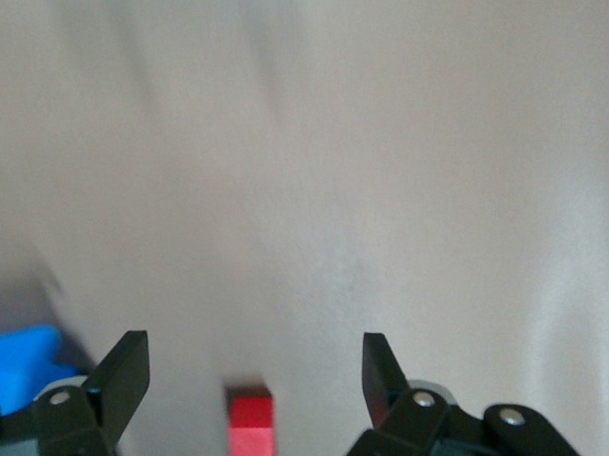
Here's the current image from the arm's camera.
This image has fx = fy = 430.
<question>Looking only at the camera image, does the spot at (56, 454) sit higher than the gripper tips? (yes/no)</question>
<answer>no</answer>
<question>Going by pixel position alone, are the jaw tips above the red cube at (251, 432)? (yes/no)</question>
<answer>yes</answer>
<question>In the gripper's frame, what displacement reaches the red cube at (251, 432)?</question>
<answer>0.014 meters left / 0.128 meters down / 0.152 meters forward</answer>
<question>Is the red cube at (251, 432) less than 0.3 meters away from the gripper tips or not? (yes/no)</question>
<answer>yes</answer>
